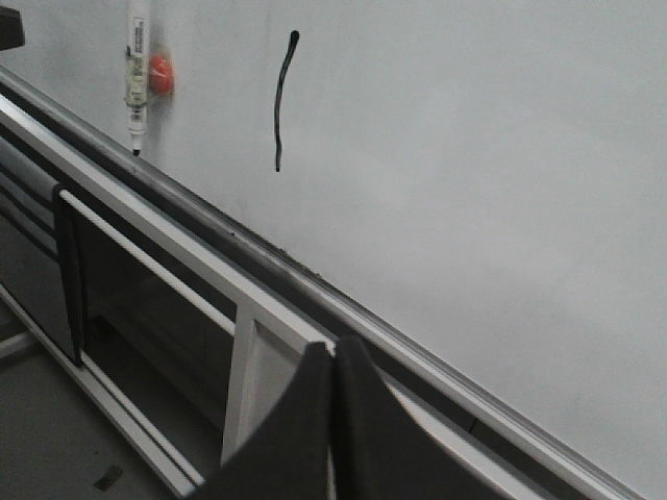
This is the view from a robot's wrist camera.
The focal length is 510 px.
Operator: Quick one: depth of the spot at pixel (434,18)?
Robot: Somewhere near 23.9 cm.
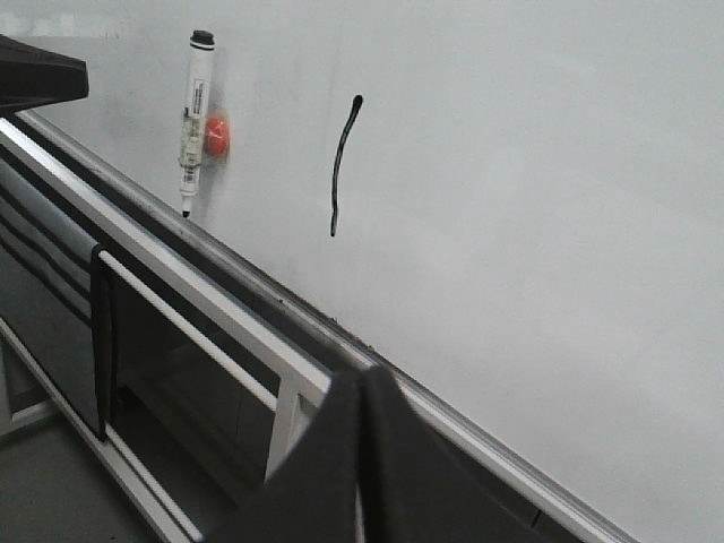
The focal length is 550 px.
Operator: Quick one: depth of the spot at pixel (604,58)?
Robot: Somewhere near 22.2 cm.
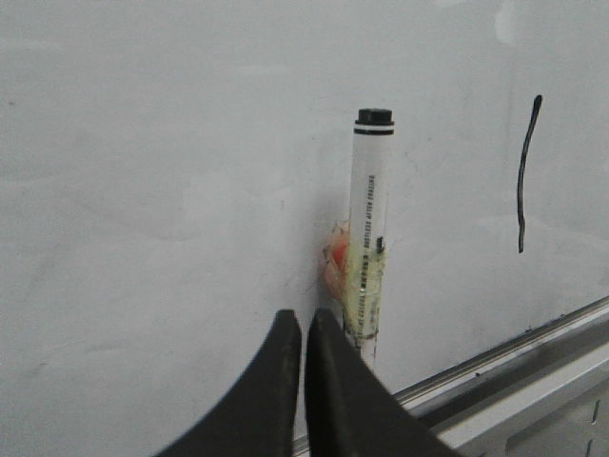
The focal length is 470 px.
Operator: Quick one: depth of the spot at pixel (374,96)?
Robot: Somewhere near 19.9 cm.
